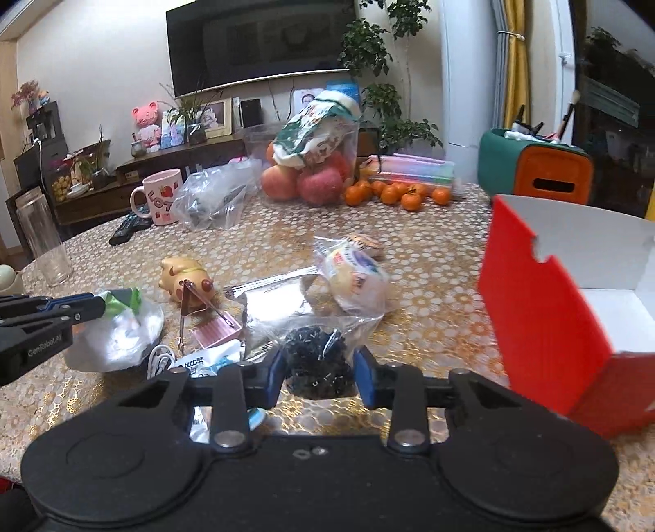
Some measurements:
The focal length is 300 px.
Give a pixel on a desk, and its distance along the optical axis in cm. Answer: (430, 287), 32.2 centimetres
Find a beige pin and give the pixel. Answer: Not in view.
